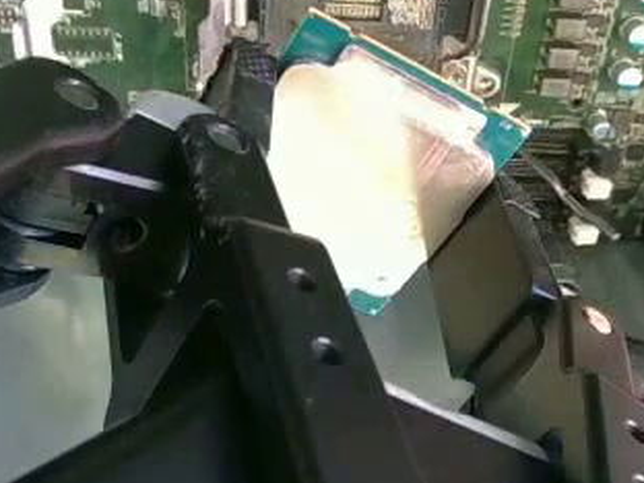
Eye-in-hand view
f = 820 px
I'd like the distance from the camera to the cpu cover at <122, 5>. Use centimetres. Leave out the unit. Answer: 25.8
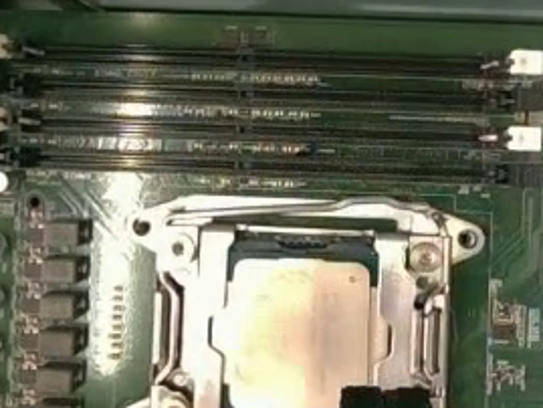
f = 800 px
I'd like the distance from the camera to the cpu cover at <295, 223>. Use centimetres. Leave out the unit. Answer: 23.1
